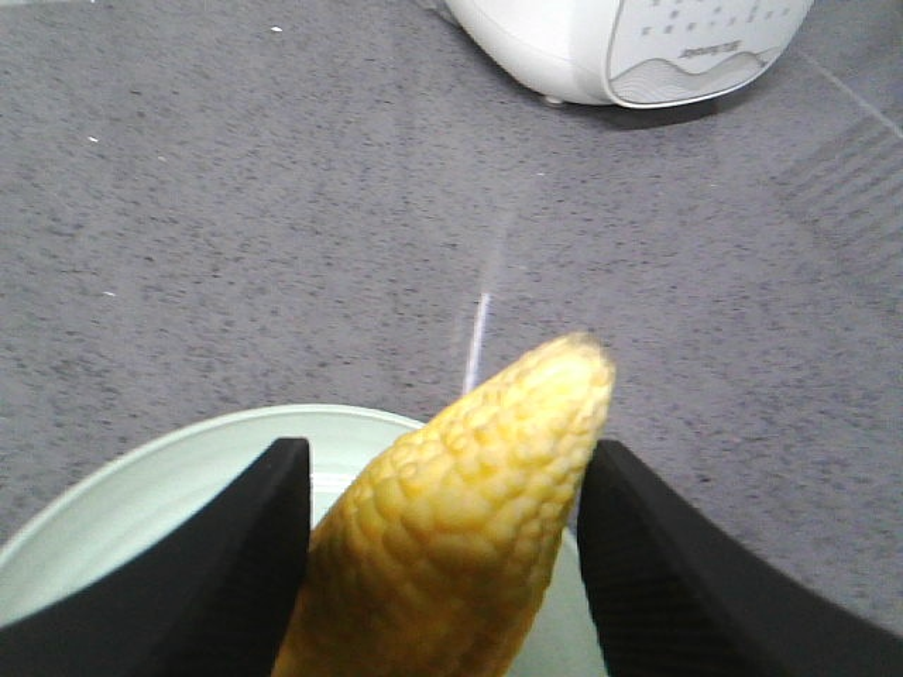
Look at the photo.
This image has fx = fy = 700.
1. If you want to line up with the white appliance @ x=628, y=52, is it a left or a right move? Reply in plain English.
To grasp the white appliance @ x=628, y=52, the jaws have to slide right.
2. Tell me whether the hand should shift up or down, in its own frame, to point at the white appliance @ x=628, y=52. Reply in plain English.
To aim directly at the white appliance @ x=628, y=52, the end effector must shift, in its own frame, up.
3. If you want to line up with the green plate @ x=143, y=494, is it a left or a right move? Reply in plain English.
To grasp the green plate @ x=143, y=494, the jaws have to slide left.
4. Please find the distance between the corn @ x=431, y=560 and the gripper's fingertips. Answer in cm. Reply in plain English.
Measured from the fingertips, the corn @ x=431, y=560 is 1.8 cm away.
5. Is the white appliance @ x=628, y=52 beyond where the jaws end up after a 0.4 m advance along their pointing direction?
no
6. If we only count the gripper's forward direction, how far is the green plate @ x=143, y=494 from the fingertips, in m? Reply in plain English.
Depth-wise, along the approach, the green plate @ x=143, y=494 lies in front of the fingers by 0.089 m.
